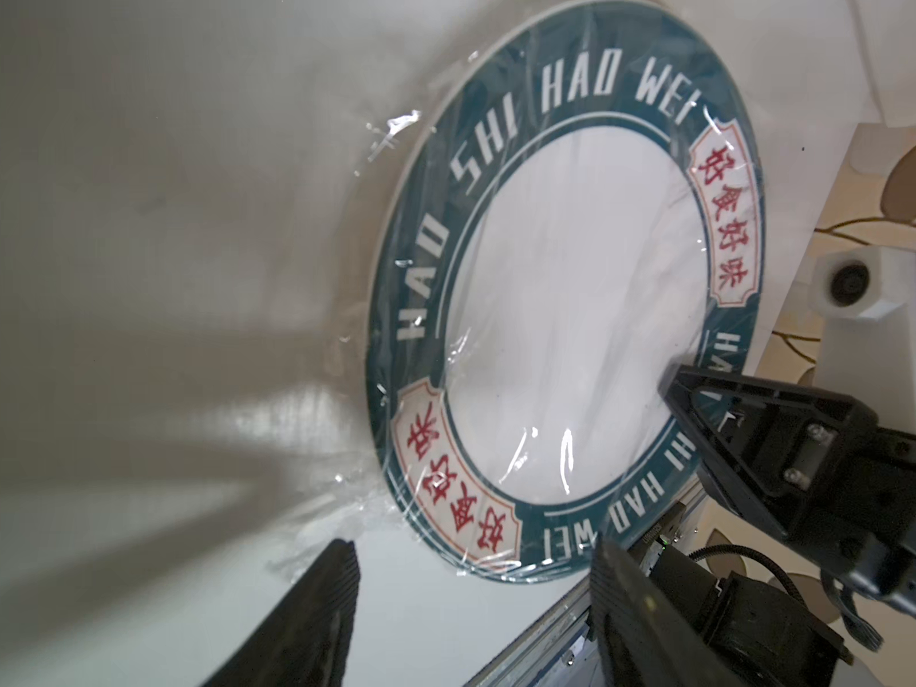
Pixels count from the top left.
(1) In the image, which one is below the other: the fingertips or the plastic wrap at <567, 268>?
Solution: the fingertips
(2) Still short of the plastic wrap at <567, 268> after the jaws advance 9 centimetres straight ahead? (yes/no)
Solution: no
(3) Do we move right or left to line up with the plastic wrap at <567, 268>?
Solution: right
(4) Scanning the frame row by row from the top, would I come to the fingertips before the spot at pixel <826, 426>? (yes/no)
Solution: no
